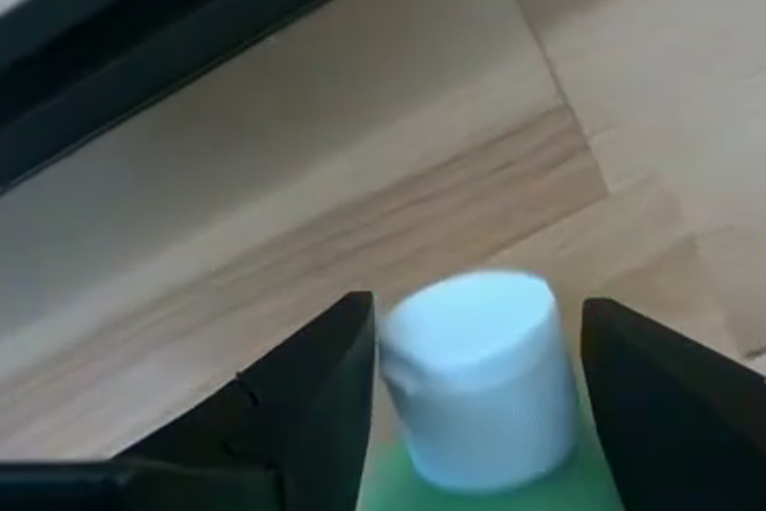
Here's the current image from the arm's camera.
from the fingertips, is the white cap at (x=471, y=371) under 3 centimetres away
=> Yes
